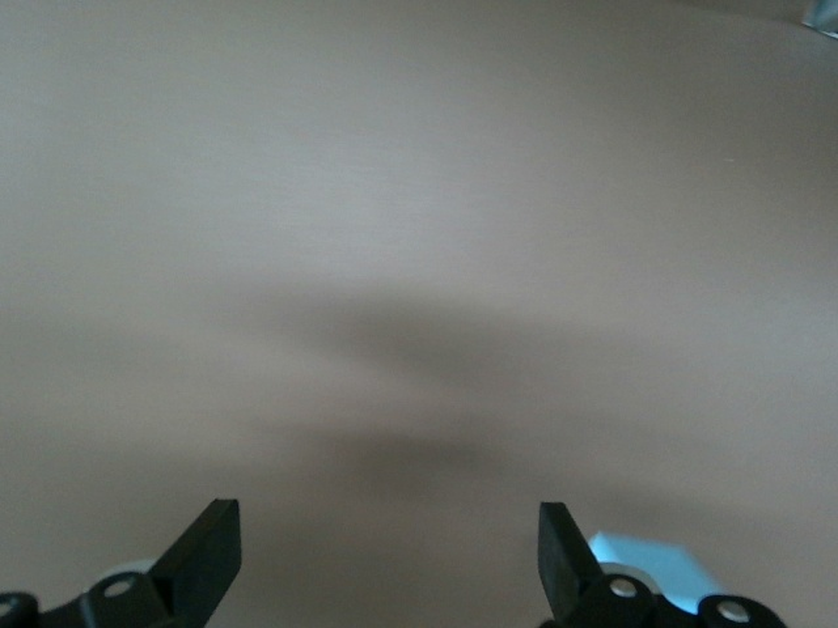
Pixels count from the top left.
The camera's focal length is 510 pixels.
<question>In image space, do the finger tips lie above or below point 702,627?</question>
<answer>above</answer>
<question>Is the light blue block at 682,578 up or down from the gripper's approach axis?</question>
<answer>down</answer>
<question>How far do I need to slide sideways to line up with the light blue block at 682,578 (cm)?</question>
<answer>18.3cm right</answer>
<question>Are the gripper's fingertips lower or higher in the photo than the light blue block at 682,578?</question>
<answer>higher</answer>
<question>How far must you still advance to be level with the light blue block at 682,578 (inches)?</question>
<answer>approx. 6.3in</answer>
